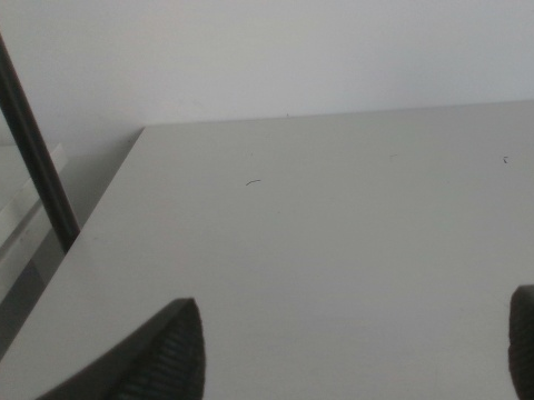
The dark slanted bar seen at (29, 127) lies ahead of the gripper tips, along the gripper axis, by 0.29 m.
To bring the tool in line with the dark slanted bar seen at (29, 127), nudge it left.
